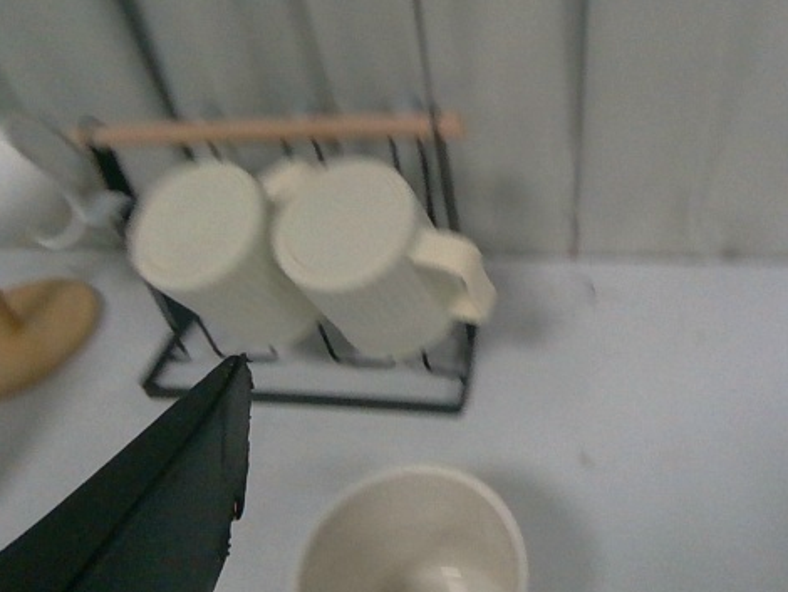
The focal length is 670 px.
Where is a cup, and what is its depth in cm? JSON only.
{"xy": [414, 539], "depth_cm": 30.9}
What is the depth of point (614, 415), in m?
0.388
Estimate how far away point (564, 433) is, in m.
0.382
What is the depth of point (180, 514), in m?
0.077
